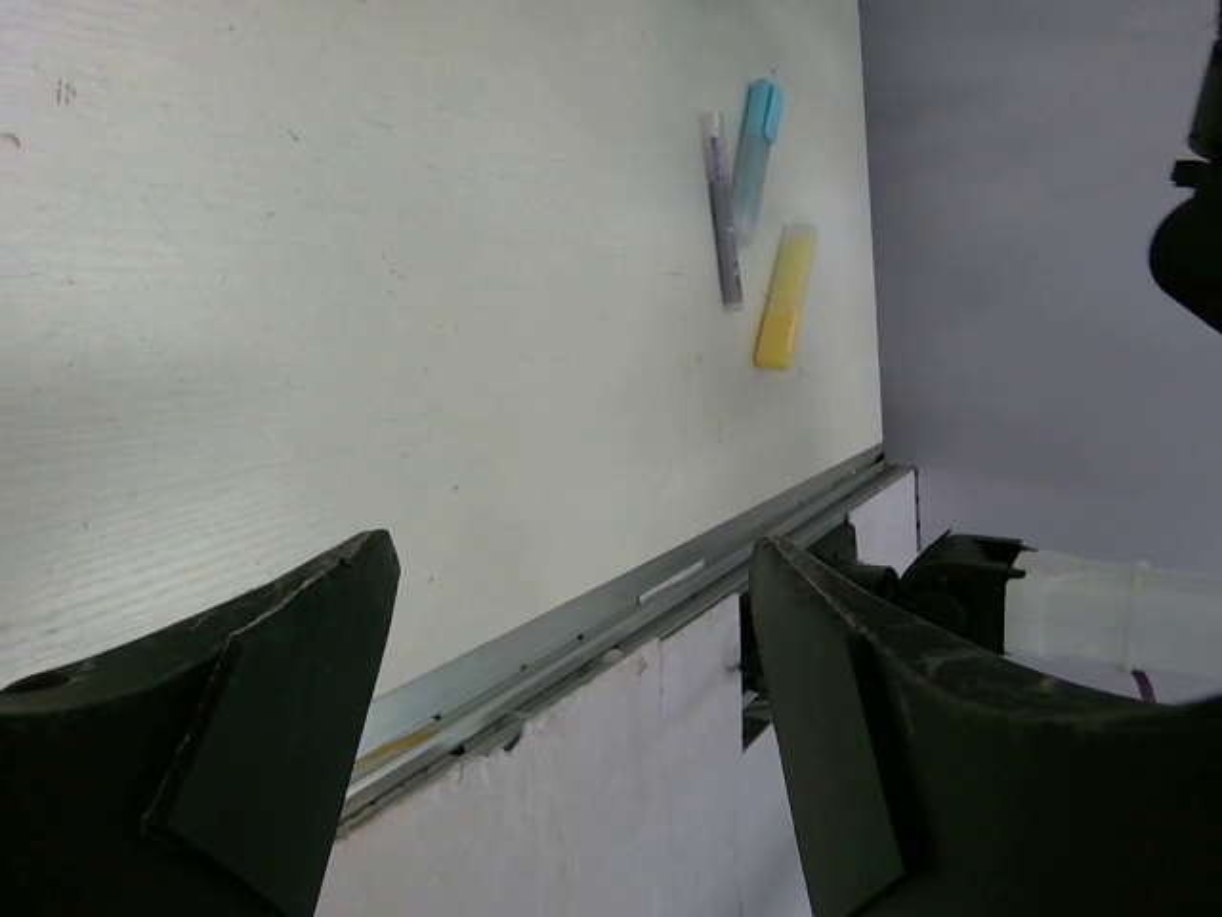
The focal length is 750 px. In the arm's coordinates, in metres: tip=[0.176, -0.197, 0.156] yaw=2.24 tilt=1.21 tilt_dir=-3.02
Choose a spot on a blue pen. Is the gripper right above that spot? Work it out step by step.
Blue pen: at (766, 100)
Going straight down, the gripper lands at: (222, 530)
Offset right in the image ≈ 0.334 m
Offset up in the image ≈ 0.271 m
Image right, in the arm's axes = (cos(yaw), sin(yaw)) = (cos(2.24), sin(2.24)) = (-0.620, 0.784)
Image up, in the arm's axes = (-sin(yaw), cos(yaw)) = (-0.784, -0.620)
Move = offset right × image right + offset up × image up = 0.334 × (-0.620, 0.784) + 0.271 × (-0.784, -0.620) = (-0.420, 0.094) m
Goal = tip + move = (0.176, -0.197) + (-0.420, 0.094) = (-0.244, -0.103) m
Length of the move = √((-0.420)² + 0.094²) = 0.430 m
Lined up (within 0.02 m)? 0.430 ≥ 0.02, so no
